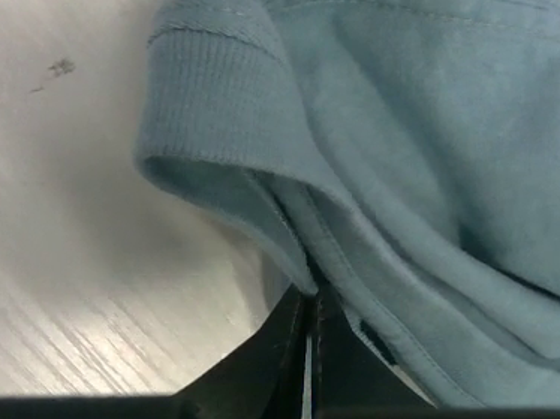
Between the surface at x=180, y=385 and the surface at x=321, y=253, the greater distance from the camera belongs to the surface at x=180, y=385.
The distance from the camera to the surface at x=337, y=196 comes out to 5 in.
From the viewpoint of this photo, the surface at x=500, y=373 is 6 in away.
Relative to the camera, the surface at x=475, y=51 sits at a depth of 5 in.
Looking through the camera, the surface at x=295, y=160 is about 5 in away.
